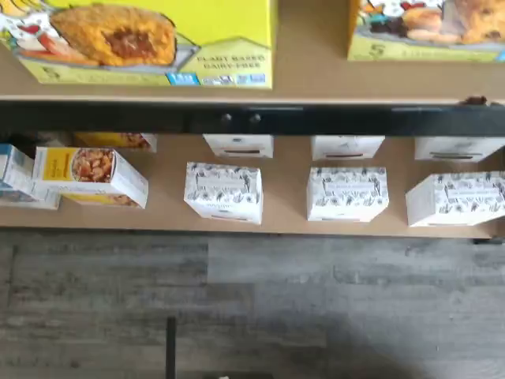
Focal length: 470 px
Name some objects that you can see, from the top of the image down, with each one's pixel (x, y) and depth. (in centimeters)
yellow food box: [425, 30]; 26.9 cm
yellow food box: [155, 43]; 26.4 cm
yellow food box: [145, 141]; 93.6 cm
white and yellow box: [234, 145]; 91.6 cm
white and yellow box: [324, 148]; 89.6 cm
white and yellow box: [448, 148]; 87.6 cm
white and yellow box: [92, 176]; 78.2 cm
white and yellow box: [17, 187]; 83.0 cm
white and yellow box: [216, 192]; 78.3 cm
white and yellow box: [333, 193]; 77.2 cm
white and yellow box: [473, 198]; 75.5 cm

